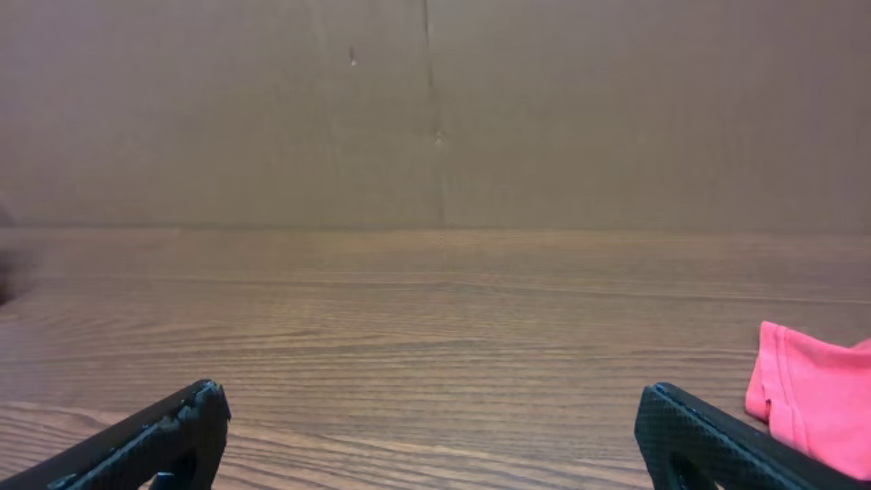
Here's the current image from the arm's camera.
Question: How far is the clothes at pixel column 813, row 410 in front of your fingers, counting only the gripper's forward direction?
A. 0.075 m
B. 0.156 m
Answer: B

Question: how far sideways is the clothes at pixel column 813, row 410 from the tool tip
A. 0.261 m to the right
B. 0.261 m to the left
Answer: A

